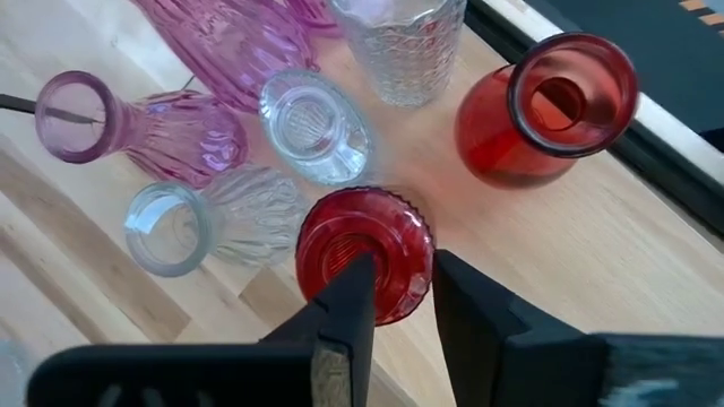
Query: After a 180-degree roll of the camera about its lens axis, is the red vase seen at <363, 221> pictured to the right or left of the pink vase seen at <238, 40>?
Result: left
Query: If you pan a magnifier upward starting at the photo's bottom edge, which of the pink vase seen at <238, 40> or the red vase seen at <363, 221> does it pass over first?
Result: the red vase
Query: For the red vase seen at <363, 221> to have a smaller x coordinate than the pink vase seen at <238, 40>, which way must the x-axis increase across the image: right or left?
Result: left
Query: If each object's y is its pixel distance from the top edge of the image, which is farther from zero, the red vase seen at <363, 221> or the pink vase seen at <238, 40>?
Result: the red vase
